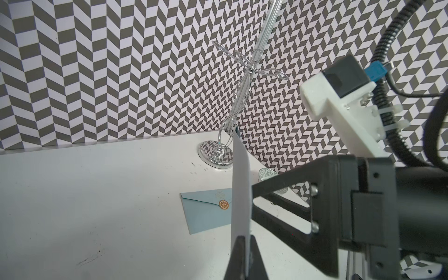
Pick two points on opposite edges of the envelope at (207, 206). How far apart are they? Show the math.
True size ≈ 10.5 cm
Edges: (206, 190), (210, 228)
Apparent size = √((210 - 206)² + (228 - 190)²) = 38 px
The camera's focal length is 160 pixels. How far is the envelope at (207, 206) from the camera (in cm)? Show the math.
Depth = focal length · true size / apparent size = 160 · 10.5 / 38 = 44.2 cm
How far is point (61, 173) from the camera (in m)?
0.341
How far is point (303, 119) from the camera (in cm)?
66.0
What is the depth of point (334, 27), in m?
0.547
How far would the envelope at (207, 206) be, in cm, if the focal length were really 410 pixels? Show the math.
Depth = focal length · true size / apparent size = 410 · 10.5 / 38 = 113.3 cm
